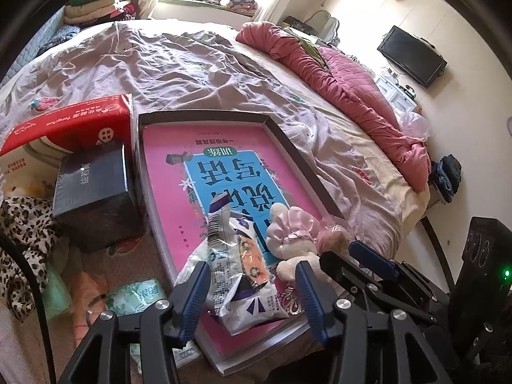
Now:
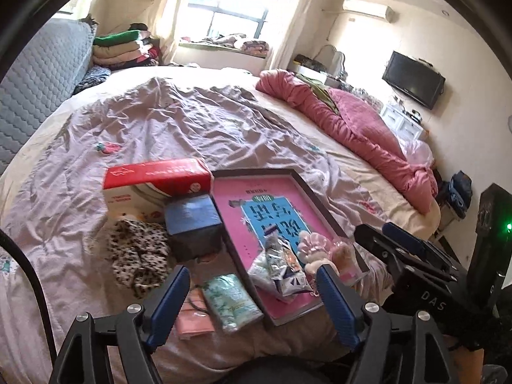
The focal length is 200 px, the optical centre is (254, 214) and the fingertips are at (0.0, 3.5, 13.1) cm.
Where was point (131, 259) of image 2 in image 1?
[6, 261]
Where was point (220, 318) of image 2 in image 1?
[131, 359]
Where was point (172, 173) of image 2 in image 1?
[77, 117]
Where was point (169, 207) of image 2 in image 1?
[64, 170]
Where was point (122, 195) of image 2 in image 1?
[17, 160]
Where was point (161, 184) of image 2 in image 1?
[57, 136]
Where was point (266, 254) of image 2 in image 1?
[209, 246]
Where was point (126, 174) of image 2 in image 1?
[26, 130]
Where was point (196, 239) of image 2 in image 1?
[93, 220]
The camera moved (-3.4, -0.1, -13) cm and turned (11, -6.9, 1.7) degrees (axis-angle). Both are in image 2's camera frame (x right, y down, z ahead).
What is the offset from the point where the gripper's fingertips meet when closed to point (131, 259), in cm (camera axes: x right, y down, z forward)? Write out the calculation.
Match in image 1: (6, 261)
Lens distortion: too large to triangulate
Depth ≈ 19.4 cm
Right of the camera ≈ -14.2 cm
Down from the camera ≈ 5.2 cm
Offset = (right, down, depth) − fingertips = (-14.2, 5.2, 19.4) − (0.0, 3.5, 13.1) = (-14.2, 1.7, 6.3) cm
If I closed now, would that point be between the fingertips? no
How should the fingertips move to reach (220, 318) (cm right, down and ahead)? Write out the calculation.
Match in image 1: (131, 359)
Lens distortion: too large to triangulate
Depth ≈ 21.6 cm
Right of the camera ≈ -4.1 cm
Down from the camera ≈ 12.6 cm
Offset = (right, down, depth) − fingertips = (-4.1, 12.6, 21.6) − (0.0, 3.5, 13.1) = (-4.1, 9.1, 8.5) cm
If I closed now, would that point be between the fingertips? no
